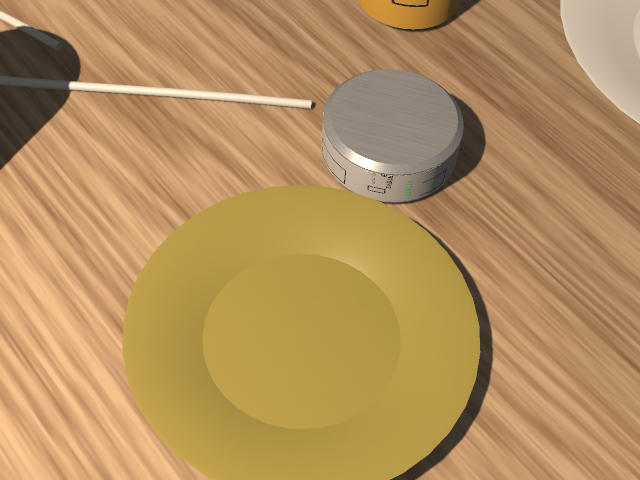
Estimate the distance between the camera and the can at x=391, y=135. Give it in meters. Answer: 0.539 m
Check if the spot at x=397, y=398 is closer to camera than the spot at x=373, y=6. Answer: yes
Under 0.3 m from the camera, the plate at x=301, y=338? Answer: no
